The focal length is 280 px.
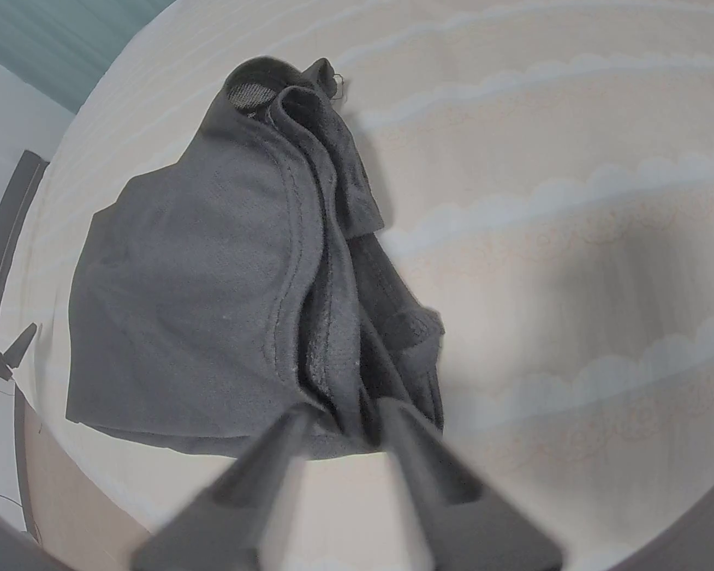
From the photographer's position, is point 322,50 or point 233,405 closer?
point 233,405

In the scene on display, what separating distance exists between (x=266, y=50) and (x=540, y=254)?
293 millimetres

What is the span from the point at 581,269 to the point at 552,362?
1.49 inches

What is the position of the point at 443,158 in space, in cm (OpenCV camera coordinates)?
(4.3, -6.1, 12.7)

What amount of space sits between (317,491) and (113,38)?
2237 mm

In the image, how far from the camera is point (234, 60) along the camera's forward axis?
0.763ft

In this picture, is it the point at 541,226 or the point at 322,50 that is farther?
the point at 322,50

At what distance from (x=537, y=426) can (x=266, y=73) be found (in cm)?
22.3

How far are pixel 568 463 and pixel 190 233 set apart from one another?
237 mm

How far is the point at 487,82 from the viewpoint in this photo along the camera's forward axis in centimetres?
12.7

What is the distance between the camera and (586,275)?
0.310 ft

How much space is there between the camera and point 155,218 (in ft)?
0.647

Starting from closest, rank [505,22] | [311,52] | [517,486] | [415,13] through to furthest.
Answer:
1. [517,486]
2. [505,22]
3. [415,13]
4. [311,52]

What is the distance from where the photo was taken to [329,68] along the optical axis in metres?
0.163

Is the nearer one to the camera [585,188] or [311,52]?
[585,188]

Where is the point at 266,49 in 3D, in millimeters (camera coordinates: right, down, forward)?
(-87, -231, 215)

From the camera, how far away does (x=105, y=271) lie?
8.46 inches

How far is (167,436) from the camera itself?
0.167 m

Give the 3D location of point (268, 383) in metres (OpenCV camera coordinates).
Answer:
(-0.047, 0.054, 0.146)

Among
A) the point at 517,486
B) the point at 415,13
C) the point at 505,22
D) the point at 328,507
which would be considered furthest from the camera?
the point at 415,13

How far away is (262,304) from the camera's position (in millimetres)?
151

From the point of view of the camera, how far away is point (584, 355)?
0.089 meters

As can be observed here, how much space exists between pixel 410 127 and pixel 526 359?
0.123m
